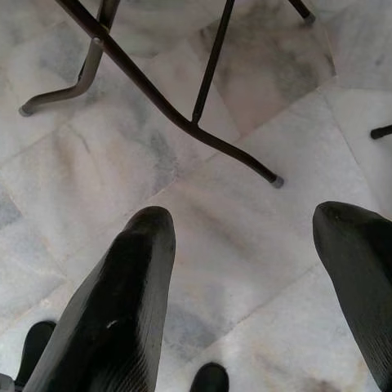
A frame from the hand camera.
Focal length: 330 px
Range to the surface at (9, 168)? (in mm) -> 774 mm
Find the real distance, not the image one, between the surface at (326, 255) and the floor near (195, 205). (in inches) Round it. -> 25 in
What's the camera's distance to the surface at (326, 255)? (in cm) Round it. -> 10 cm
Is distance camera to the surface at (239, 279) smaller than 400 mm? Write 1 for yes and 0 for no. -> 0
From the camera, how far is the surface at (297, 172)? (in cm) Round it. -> 73 cm
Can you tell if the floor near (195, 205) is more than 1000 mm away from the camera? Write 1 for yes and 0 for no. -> 0
